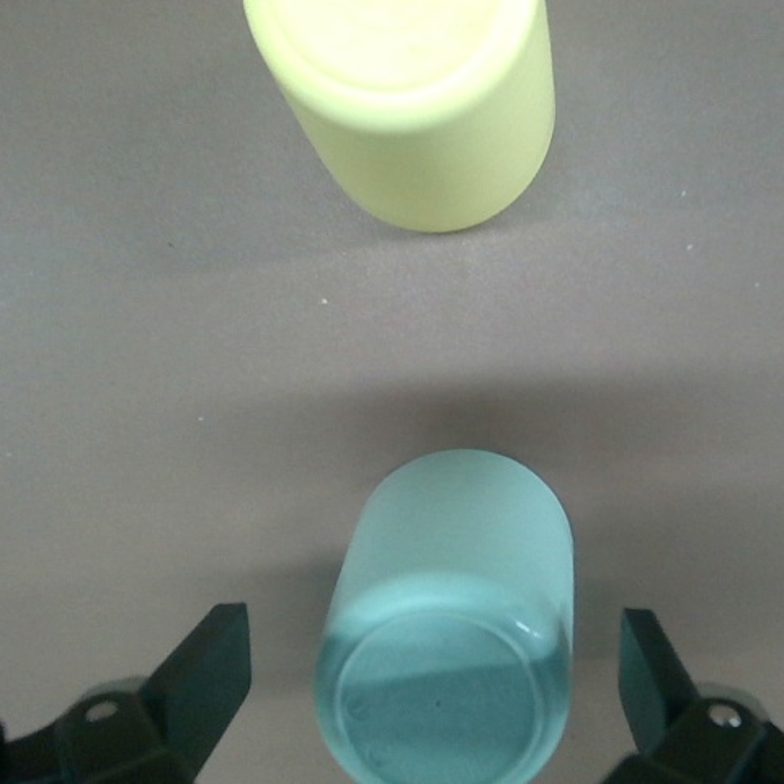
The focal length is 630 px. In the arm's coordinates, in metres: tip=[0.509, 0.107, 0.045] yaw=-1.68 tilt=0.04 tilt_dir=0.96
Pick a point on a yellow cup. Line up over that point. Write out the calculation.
Yellow cup: pixel (407, 108)
Where the gripper would land: (441, 624)
Gap right in the image ~ -0.001 m
Gap up in the image ~ 0.119 m
Image right, in the arm's axes = (cos(yaw), sin(yaw)) = (cos(-1.68), sin(-1.68)) = (-0.109, -0.994)
Image up, in the arm's axes = (-sin(yaw), cos(yaw)) = (0.994, -0.109)
Move = gap right * image right + gap up * image up = -0.001 * (-0.109, -0.994) + 0.119 * (0.994, -0.109) = (0.118, -0.012) m
Goal = tip + move = (0.509, 0.107) + (0.118, -0.012) = (0.627, 0.095) m
Length of the move = sqrt(0.118**2 + (-0.012)**2) = 0.119 m
Lined up before the move (within 0.02 m)? 0.119 >= 0.02, so no
